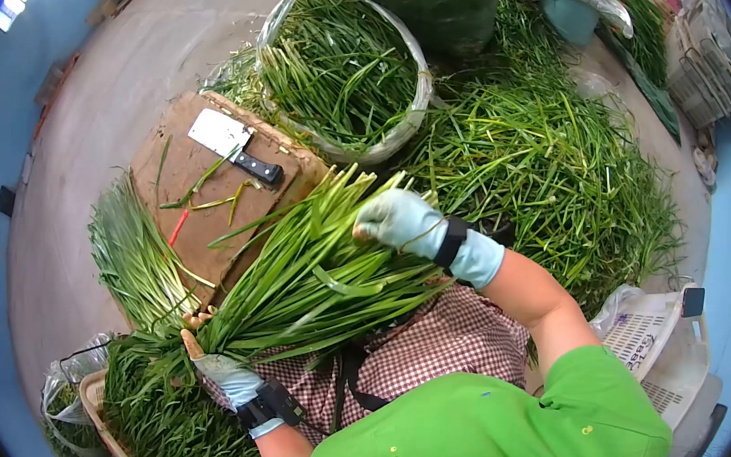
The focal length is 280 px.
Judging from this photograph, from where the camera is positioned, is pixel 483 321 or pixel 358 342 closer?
pixel 483 321

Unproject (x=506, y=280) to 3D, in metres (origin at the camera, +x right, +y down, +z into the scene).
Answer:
(0.164, 0.061, 0.291)

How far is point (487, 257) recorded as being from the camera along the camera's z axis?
29.7cm

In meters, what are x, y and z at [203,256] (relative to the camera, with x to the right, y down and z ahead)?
(-0.284, 0.049, 0.425)

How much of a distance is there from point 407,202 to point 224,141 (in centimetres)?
36.5

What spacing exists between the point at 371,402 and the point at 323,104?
2.076ft

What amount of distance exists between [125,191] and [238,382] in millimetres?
531

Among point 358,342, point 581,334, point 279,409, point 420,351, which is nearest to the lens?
point 581,334

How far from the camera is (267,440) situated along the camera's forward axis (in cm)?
27.6

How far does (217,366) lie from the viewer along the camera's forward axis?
0.995 ft

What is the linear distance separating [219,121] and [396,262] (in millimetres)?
428

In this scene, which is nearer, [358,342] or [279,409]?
[279,409]

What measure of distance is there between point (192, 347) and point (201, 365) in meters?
0.026

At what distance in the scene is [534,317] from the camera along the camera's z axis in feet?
0.920

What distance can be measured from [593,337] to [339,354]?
1.386ft

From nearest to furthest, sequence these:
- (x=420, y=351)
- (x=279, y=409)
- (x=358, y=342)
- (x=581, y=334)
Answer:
(x=581, y=334) < (x=279, y=409) < (x=420, y=351) < (x=358, y=342)

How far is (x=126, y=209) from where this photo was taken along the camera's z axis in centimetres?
45.0

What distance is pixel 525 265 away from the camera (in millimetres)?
287

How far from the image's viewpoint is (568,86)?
686 mm

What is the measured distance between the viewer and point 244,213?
16.87 inches

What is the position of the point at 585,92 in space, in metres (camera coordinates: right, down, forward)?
(0.738, -0.449, 0.622)

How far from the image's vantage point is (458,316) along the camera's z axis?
0.406 meters
